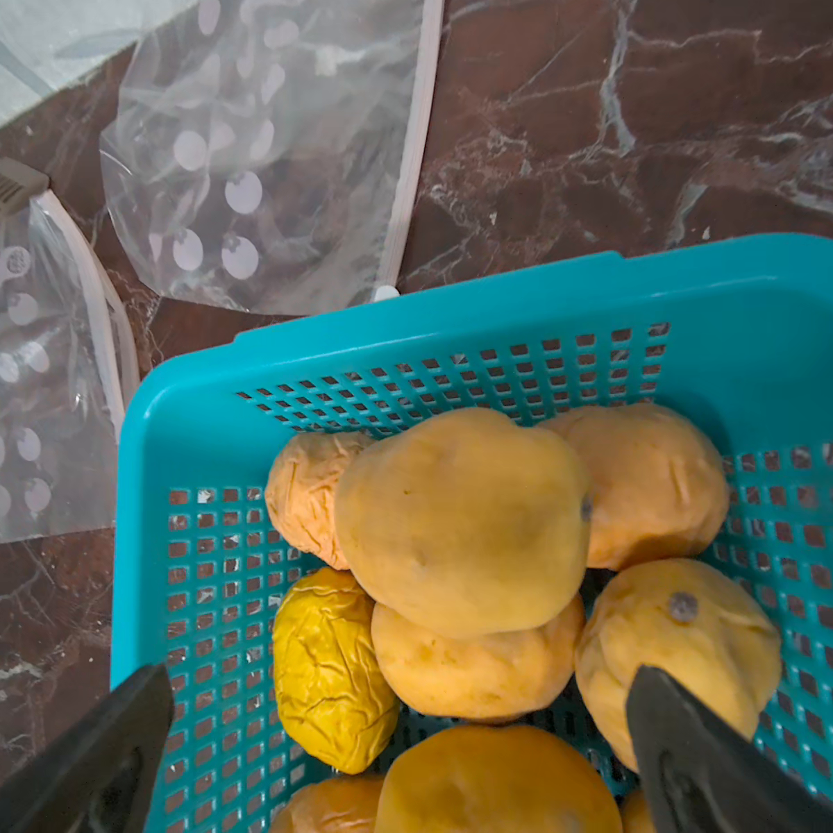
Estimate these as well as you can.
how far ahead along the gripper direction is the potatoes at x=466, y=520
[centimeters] The potatoes at x=466, y=520: 5 centimeters.
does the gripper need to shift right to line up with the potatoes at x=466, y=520 yes
